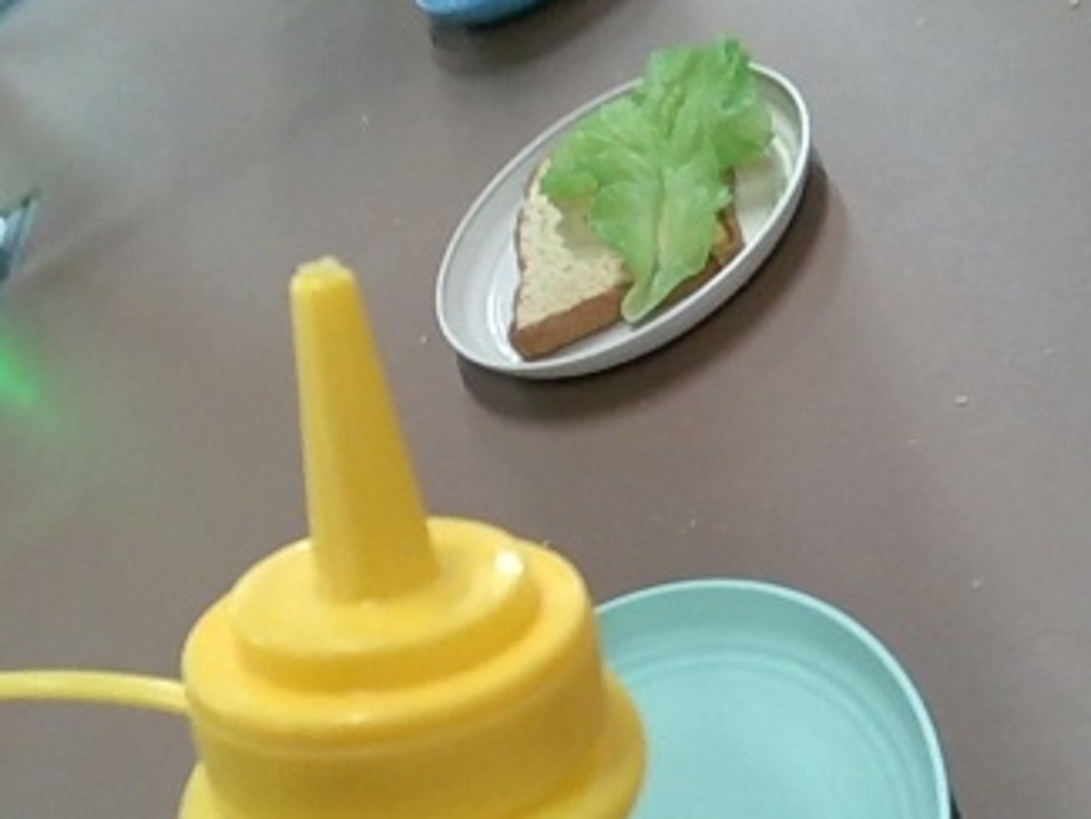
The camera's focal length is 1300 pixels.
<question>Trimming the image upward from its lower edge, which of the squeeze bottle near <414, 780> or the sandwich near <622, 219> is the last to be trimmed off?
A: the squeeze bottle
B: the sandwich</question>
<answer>B</answer>
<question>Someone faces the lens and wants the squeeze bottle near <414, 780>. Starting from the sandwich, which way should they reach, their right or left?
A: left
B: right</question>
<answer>B</answer>
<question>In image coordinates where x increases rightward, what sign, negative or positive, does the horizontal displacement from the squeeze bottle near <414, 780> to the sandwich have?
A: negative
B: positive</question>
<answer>B</answer>
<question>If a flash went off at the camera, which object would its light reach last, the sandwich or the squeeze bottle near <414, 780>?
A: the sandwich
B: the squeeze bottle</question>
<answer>A</answer>
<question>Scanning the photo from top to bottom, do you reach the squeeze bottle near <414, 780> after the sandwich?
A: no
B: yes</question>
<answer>B</answer>
